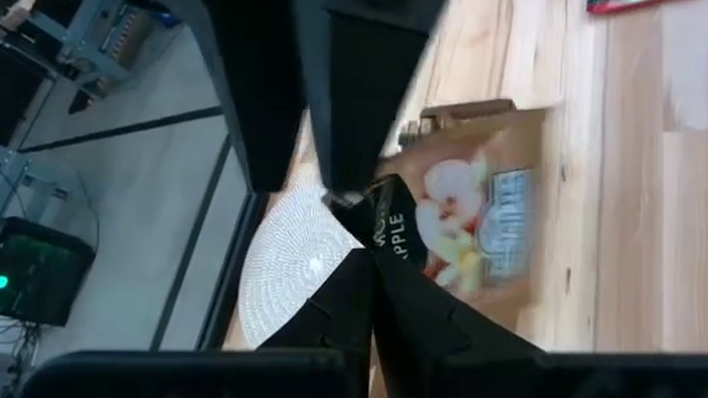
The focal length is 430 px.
How far back from the lens is point (207, 159)?
=> roughly 224.3 centimetres
Point (326, 167) — depth?
=> roughly 9.1 centimetres
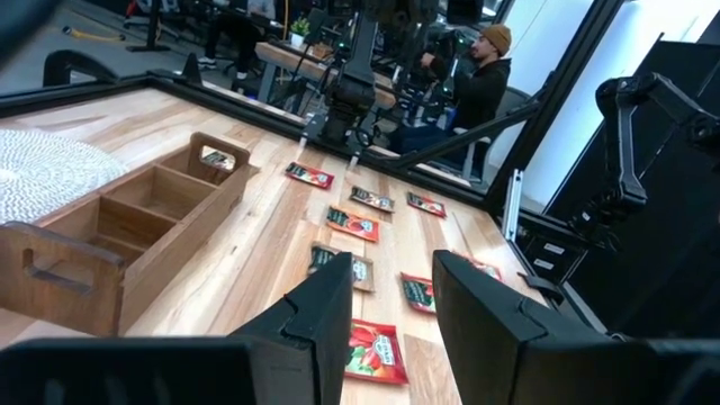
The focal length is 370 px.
How far back from the lens is point (345, 159)?
=> roughly 74.4 centimetres
Point (138, 47) — depth?
=> roughly 346.6 centimetres
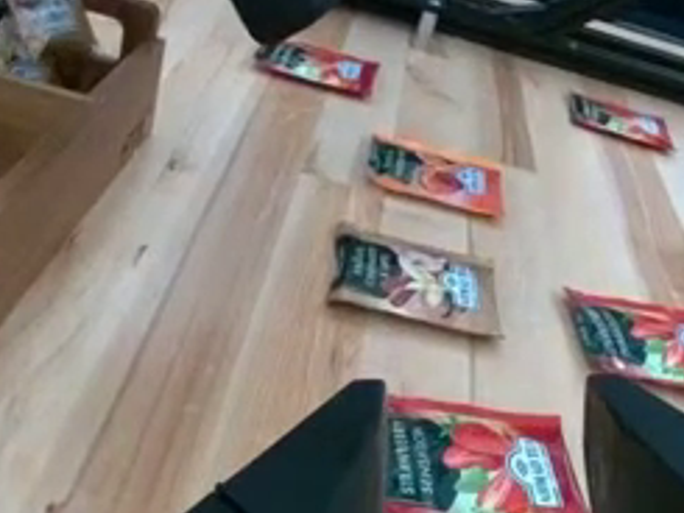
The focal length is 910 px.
How far back from the lens is point (280, 4)?
=> roughly 33.7 centimetres
Point (79, 425) — depth?
=> roughly 28.7 centimetres
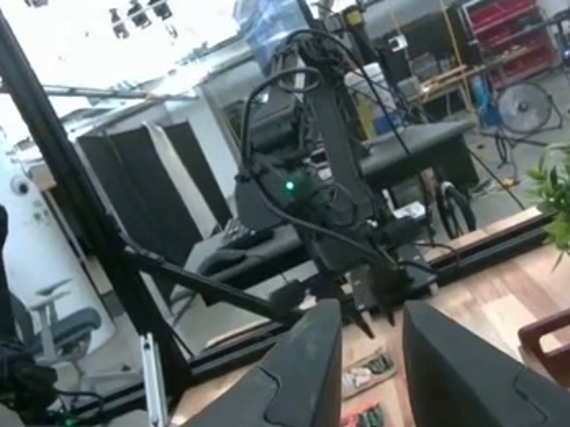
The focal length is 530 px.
How far back from the lens is point (485, 54)?
=> roughly 429.6 centimetres
Point (495, 87) — depth?
=> roughly 434.3 centimetres
